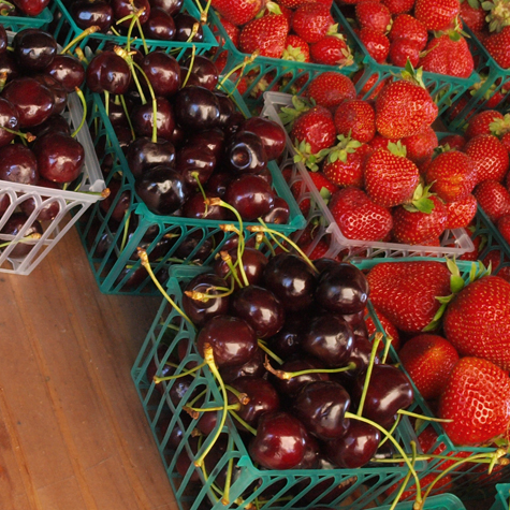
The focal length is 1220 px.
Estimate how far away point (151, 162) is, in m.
0.634
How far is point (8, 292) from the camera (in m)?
0.664
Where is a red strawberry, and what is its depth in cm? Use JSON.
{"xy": [491, 323], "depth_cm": 64.0}
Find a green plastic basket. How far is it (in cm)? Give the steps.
Position in the image: (234, 461)
Edges: (135, 362), (363, 508)
Span in the image = sqrt((363 - 135)^2 + (508 - 362)^2) = 271 px
Real span: about 13.1 cm
Distance from the camera = focal length * real span / span in the image = 1220 * 13.1 / 271 = 59.0 cm
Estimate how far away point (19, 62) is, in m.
0.655
